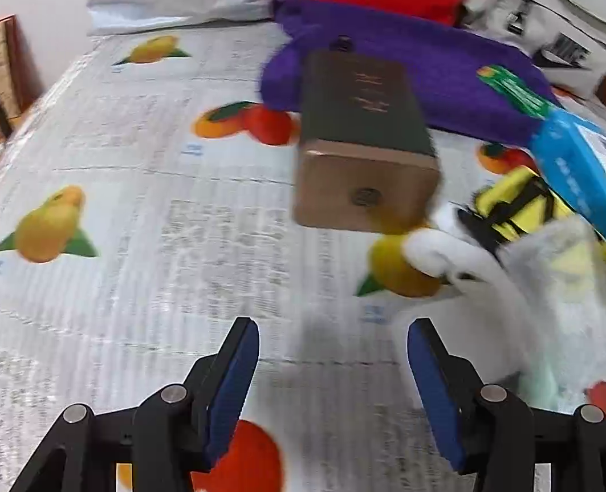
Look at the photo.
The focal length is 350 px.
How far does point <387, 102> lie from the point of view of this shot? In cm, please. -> 20.0
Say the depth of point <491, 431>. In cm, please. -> 6.3
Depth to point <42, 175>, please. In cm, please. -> 21.6
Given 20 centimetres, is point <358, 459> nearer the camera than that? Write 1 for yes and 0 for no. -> 1
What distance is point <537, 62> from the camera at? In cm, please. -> 40.1
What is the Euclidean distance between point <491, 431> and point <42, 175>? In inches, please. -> 12.1
